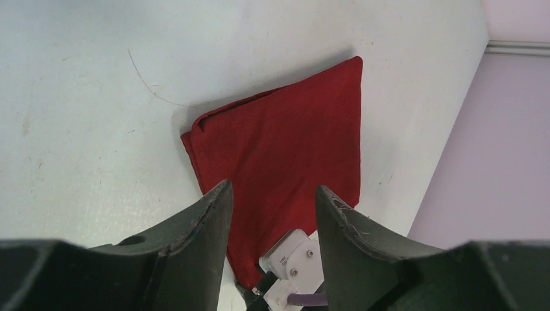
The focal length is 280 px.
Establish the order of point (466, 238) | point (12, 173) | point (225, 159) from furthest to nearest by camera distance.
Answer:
1. point (466, 238)
2. point (225, 159)
3. point (12, 173)

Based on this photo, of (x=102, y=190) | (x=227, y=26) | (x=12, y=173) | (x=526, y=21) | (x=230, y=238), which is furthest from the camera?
(x=526, y=21)

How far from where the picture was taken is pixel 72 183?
0.19 m

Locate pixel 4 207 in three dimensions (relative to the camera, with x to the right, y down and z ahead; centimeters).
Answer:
(-17.0, 3.1, 17.3)

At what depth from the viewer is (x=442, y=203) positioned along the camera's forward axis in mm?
850

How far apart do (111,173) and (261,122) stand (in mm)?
137

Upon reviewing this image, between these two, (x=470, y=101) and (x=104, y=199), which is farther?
(x=470, y=101)

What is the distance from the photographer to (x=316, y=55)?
31.9 cm

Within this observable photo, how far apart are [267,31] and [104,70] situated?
146 millimetres

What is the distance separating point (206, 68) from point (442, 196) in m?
0.86

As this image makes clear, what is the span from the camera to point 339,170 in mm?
411

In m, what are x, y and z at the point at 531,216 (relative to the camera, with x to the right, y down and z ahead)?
(0.655, 0.154, 0.708)

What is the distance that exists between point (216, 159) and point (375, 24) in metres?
0.29

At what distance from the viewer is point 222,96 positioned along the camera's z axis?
0.25m

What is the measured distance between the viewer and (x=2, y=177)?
16.8cm

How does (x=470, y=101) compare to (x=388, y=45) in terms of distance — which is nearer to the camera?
(x=388, y=45)

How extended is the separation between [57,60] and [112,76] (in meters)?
0.03

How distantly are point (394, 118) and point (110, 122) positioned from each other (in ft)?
1.53

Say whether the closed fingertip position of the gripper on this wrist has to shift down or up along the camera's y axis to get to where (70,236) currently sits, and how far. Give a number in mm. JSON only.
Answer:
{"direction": "down", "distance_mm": 42}

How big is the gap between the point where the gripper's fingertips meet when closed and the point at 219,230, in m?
0.05

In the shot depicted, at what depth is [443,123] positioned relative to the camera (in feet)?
2.42

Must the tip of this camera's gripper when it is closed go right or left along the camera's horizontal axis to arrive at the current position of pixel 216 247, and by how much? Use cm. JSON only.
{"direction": "left", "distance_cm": 2.1}

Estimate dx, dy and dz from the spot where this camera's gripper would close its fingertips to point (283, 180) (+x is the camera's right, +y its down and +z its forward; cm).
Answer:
(1.1, 1.1, 19.0)

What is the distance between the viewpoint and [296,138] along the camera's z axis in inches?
12.90

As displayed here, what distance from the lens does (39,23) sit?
157mm

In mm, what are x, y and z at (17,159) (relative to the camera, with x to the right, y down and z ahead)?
(-159, 1, 170)
